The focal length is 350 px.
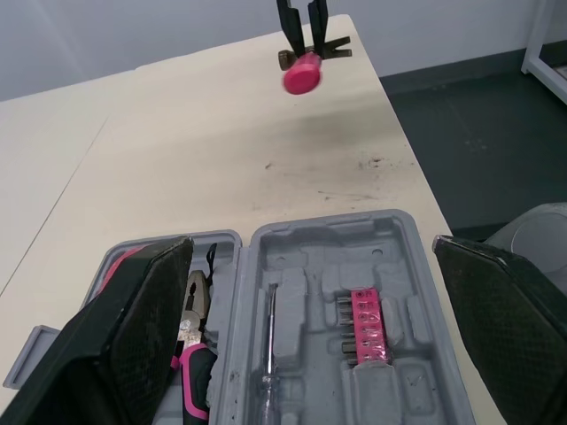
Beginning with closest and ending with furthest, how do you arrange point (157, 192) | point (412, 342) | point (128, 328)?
point (128, 328) < point (412, 342) < point (157, 192)

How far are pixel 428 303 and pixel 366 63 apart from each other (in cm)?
34.8

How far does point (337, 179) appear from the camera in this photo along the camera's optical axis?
31.6 cm

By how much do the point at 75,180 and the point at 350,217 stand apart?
0.338 m

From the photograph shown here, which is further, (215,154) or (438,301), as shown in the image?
(215,154)

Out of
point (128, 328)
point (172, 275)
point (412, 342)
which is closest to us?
point (128, 328)

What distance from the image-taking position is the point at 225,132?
40.6 cm

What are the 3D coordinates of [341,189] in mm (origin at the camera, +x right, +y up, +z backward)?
(50, 21, -306)

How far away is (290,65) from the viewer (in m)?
0.292

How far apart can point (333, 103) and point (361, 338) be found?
0.285m

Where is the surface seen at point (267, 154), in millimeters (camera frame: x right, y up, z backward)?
(-17, 61, -362)

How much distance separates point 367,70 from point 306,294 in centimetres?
32.5

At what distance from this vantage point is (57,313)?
0.905 ft

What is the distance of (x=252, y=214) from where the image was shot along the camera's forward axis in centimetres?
30.6

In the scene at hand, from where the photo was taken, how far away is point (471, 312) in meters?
0.082

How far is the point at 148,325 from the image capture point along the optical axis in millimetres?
68

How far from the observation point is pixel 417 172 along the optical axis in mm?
301

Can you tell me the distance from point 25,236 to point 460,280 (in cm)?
41.6

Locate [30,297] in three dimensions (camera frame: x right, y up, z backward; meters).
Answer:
(-0.217, -0.072, -0.296)

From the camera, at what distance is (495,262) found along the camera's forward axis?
7.4cm

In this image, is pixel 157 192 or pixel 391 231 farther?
pixel 157 192

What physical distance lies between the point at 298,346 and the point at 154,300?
0.494ft
